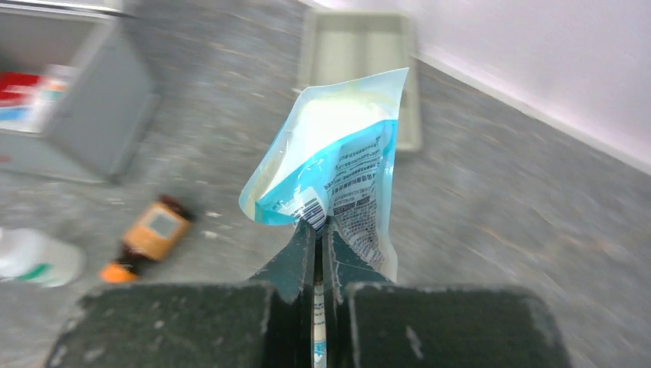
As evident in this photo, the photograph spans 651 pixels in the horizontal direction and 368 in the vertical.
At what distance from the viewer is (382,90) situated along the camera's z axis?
135 millimetres

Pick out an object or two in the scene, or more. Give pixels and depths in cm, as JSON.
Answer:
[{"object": "blue pouch", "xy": [338, 169], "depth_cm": 12.8}]

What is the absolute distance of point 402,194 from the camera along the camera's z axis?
1.281ft

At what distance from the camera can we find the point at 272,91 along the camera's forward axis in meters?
0.46

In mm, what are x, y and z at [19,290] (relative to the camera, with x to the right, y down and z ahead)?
(-326, 114, 353)

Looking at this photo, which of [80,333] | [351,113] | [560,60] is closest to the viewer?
[80,333]

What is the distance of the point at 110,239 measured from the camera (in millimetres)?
375

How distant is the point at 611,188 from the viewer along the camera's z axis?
1.269 ft

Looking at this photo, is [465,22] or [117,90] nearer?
[117,90]

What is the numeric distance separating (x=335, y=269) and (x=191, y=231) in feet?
1.08

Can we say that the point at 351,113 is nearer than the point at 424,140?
Yes

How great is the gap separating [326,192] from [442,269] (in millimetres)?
272

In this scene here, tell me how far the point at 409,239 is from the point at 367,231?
232 mm

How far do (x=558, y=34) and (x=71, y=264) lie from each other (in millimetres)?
593

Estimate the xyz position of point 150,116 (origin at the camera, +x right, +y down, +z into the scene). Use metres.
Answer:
(-0.236, -0.094, 0.449)

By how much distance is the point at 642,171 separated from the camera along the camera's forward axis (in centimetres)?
39.6

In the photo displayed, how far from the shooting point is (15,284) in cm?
35.7

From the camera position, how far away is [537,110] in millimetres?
436
